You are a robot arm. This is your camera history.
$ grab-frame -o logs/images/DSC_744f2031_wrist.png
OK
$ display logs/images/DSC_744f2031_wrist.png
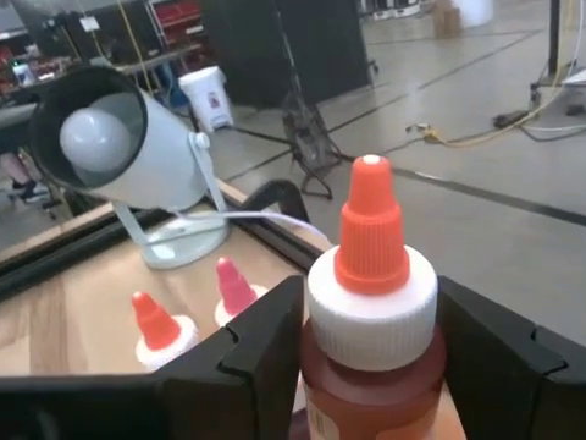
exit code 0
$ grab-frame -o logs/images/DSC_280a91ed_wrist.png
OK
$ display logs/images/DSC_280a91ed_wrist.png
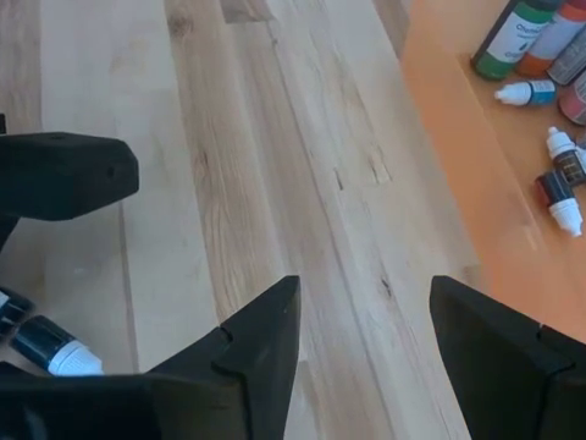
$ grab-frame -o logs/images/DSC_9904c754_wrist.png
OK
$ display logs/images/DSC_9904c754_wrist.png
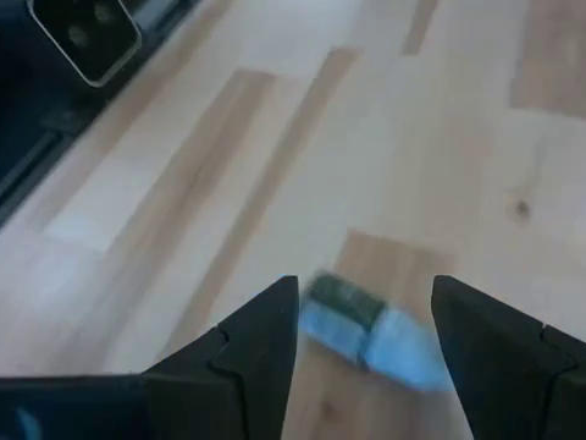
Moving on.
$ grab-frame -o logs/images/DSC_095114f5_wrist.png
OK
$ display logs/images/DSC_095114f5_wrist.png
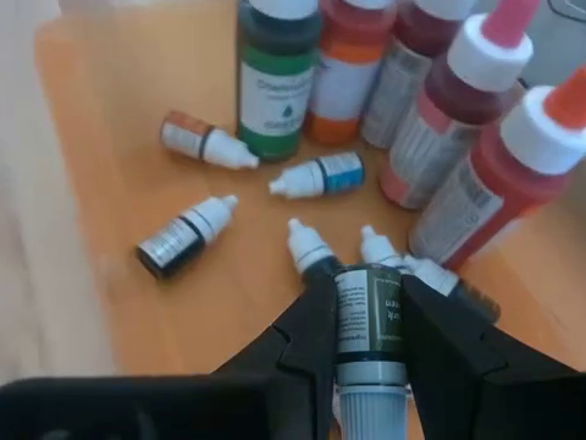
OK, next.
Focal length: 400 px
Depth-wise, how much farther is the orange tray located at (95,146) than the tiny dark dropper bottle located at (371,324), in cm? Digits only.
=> 12.1
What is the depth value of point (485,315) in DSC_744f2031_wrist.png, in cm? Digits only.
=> 7.6
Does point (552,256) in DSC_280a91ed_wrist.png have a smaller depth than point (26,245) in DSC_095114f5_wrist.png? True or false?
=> False.
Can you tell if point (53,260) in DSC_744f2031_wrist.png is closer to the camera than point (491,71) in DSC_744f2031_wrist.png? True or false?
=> True.
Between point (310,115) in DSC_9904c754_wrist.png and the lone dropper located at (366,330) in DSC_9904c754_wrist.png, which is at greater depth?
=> point (310,115) in DSC_9904c754_wrist.png
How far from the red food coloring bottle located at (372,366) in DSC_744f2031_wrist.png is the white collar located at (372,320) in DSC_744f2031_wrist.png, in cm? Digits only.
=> 1.2
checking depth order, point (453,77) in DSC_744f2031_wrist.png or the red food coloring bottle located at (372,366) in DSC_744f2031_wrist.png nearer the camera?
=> red food coloring bottle located at (372,366) in DSC_744f2031_wrist.png
